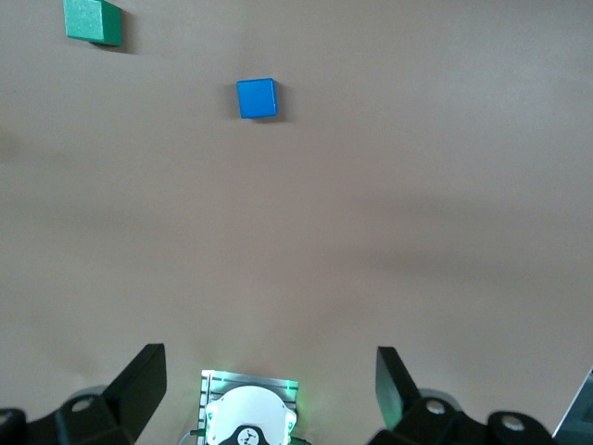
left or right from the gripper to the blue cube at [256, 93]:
left
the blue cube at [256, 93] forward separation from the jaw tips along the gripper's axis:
34.5 cm
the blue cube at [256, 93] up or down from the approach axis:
up
